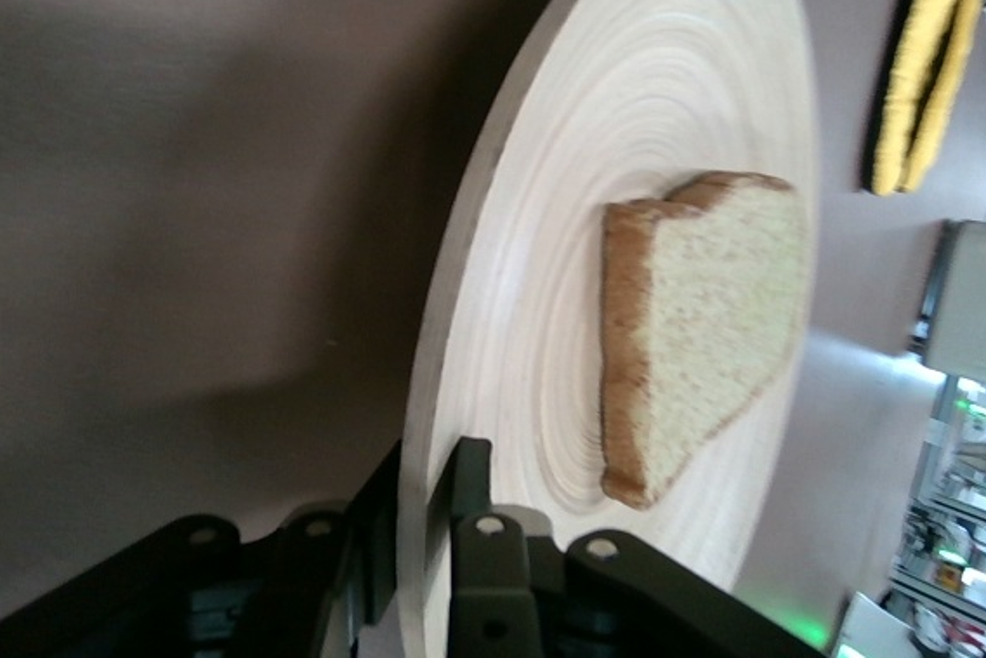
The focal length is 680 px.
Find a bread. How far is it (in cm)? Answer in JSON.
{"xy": [703, 266], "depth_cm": 24.5}
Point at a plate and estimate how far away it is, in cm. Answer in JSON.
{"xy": [665, 68], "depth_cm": 21.3}
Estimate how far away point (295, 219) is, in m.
0.162
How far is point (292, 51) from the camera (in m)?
0.152
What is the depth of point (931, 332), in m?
1.106
